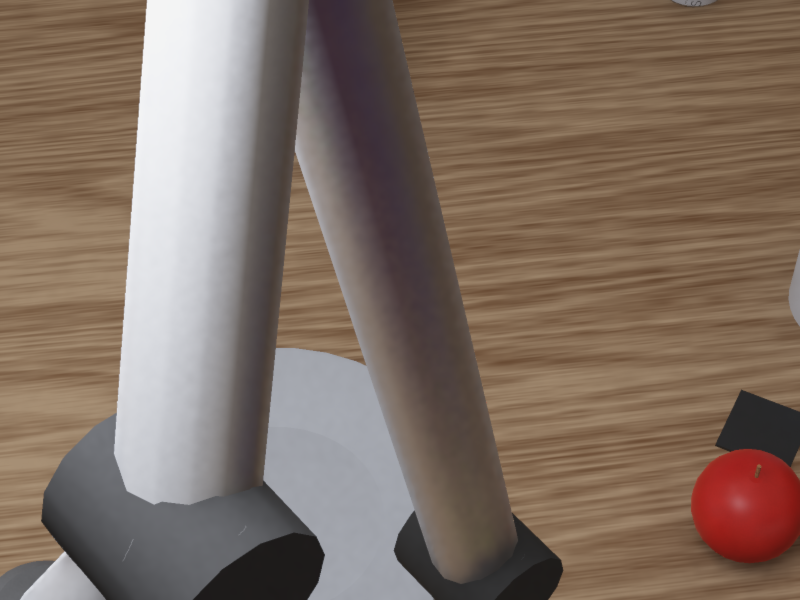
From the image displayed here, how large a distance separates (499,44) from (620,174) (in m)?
0.16

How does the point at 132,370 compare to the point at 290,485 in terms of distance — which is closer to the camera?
the point at 132,370

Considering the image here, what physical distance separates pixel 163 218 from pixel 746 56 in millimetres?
998

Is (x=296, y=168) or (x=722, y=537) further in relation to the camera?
(x=296, y=168)

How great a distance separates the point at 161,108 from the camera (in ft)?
1.62

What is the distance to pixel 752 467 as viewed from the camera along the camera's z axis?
1113 millimetres

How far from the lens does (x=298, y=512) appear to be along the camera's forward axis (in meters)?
1.16

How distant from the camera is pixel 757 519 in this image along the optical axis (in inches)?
43.31

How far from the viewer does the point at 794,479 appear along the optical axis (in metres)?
1.12

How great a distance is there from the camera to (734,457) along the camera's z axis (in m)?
1.12

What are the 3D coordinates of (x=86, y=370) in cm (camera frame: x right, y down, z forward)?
(-20.4, 4.6, 123.4)

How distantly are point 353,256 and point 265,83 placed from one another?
0.17 metres

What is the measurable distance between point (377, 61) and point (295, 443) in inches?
25.41

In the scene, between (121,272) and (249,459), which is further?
(121,272)

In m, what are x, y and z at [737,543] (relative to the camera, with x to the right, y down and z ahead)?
(0.198, 0.142, 1.108)

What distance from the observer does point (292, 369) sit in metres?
1.21

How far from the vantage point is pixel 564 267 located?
4.244 feet

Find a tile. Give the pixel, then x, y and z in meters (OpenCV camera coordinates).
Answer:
(761,427), at (0.230, 0.081, 1.206)
